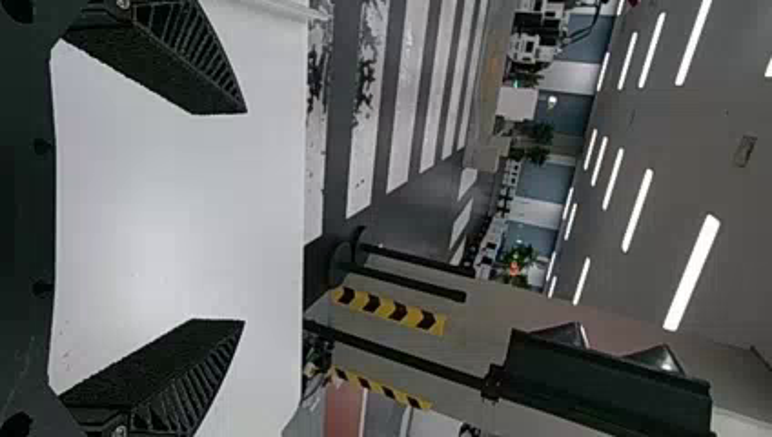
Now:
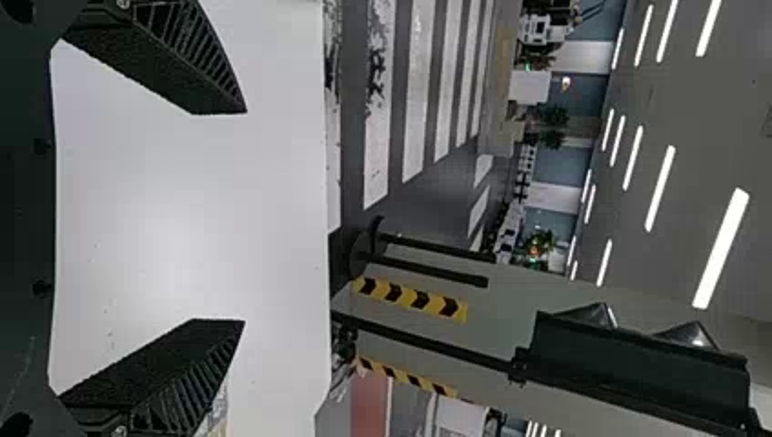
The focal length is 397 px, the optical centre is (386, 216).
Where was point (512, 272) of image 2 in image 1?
[490, 287]
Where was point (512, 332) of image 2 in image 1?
[487, 348]
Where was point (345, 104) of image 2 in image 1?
[332, 113]
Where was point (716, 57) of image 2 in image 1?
[694, 88]
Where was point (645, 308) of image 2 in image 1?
[618, 329]
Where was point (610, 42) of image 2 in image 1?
[596, 65]
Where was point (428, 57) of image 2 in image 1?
[418, 70]
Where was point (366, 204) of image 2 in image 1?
[349, 214]
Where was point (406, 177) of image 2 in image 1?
[391, 187]
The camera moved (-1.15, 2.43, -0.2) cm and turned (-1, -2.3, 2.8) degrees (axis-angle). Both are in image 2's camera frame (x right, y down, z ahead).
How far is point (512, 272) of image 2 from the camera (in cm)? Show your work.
In image 1: (490, 287)
Lens distortion: small
Corrected for the turn = (490, 287) rotated by (1, 2.3, -2.8) degrees = (510, 275)
Shift in y = 275 − 272 = 3 px, too small to triangulate
Depth by eye ≈ 301.6 cm
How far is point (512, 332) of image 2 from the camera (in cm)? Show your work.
In image 1: (487, 348)
Lens distortion: small
Corrected for the turn = (487, 348) rotated by (1, 2.3, -2.8) degrees = (510, 336)
Shift in y = 336 − 332 = 4 px, too small to triangulate
Depth by eye ≈ 240.4 cm
